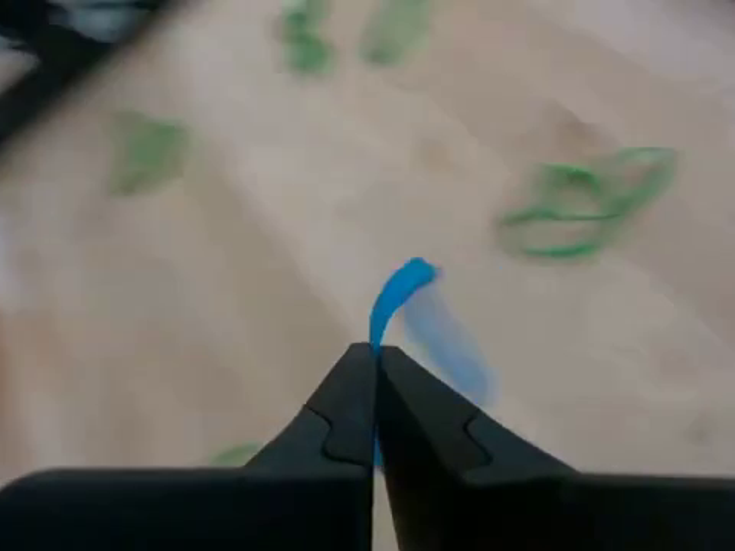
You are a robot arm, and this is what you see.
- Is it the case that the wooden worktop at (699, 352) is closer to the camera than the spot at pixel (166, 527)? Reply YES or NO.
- NO
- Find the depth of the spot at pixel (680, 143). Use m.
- Approx. 0.281 m
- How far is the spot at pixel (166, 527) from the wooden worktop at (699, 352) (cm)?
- Approx. 26.9 cm
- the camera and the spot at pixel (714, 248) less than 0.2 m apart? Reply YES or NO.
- NO
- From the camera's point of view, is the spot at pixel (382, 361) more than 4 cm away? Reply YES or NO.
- YES
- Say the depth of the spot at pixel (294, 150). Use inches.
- Approx. 14.0 in
